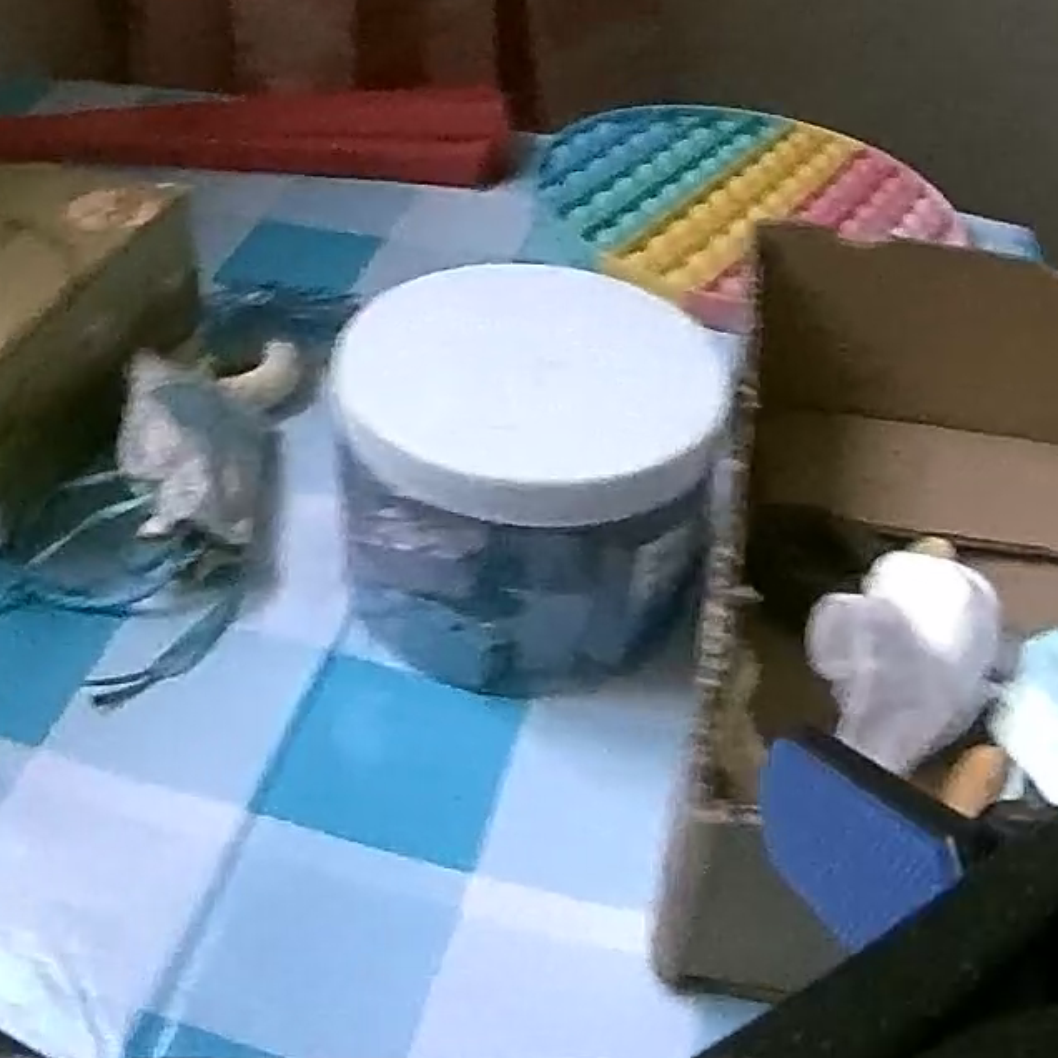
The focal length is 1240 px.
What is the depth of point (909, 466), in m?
0.37
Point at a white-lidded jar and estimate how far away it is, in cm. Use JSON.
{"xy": [526, 418], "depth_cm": 28.1}
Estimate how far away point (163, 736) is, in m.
0.29
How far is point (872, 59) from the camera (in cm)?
110.7
